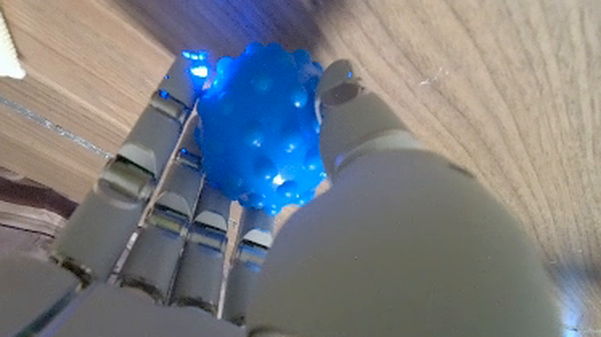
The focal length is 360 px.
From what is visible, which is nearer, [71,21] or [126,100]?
[71,21]

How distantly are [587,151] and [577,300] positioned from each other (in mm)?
293

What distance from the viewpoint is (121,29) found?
0.17 m

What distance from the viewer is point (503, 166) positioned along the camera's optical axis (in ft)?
0.72

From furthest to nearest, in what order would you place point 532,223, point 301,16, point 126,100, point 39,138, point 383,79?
point 39,138 → point 532,223 → point 126,100 → point 383,79 → point 301,16

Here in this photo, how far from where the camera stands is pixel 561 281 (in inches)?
14.60

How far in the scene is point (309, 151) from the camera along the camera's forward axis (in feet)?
0.42

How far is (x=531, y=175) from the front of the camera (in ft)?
0.74

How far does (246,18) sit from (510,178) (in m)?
0.17

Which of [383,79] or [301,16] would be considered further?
[383,79]

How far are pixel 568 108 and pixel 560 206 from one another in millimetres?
95

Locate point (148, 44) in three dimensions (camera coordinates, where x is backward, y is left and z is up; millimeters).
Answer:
(-177, 76, 57)

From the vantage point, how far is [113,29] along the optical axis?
0.567 ft

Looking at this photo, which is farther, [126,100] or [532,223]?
[532,223]

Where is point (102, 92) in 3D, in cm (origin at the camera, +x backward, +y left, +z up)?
(-22.4, 13.0, 4.7)

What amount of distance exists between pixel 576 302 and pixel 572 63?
0.36m

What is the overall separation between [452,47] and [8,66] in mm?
228

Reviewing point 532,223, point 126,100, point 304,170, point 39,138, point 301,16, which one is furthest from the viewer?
point 39,138

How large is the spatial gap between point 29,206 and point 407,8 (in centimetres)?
53.4

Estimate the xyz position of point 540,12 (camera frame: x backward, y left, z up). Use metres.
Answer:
(-0.140, -0.073, 0.044)

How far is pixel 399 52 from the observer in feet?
0.53

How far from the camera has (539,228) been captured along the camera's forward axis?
0.923ft

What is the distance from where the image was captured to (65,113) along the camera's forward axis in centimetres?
26.0
